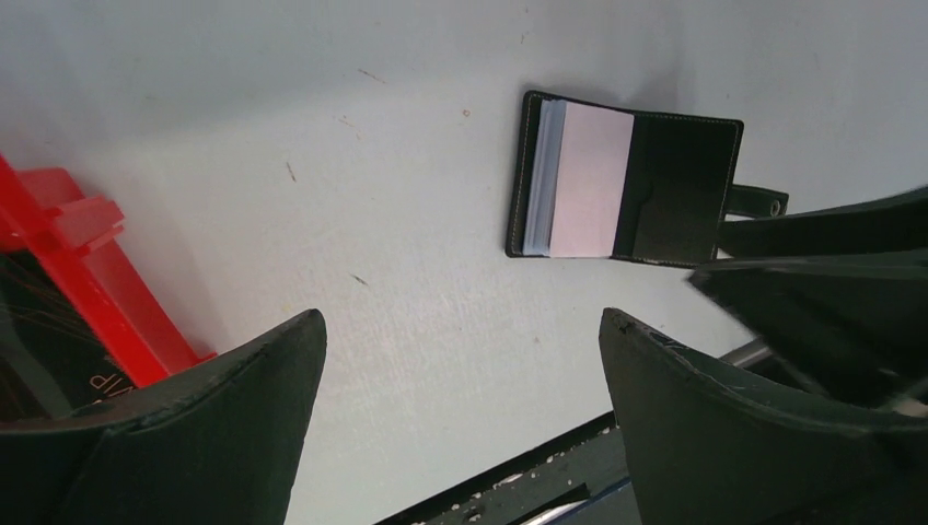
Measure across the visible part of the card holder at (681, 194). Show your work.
Actual span ≈ 10.2 cm
Opposite edges: (641, 263), (659, 113)
Span in pixels = √((659 - 641)² + (263 - 113)²) = 151 px
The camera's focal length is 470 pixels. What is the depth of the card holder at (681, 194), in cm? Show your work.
Distance = focal length × actual span / span in pixels = 470 × 10.2 / 151 = 31.7 cm
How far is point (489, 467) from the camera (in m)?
0.345
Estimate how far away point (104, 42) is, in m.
0.205
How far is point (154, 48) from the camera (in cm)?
21.3
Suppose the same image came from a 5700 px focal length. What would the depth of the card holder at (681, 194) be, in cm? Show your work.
Distance = focal length × actual span / span in pixels = 5700 × 10.2 / 151 = 385.0 cm
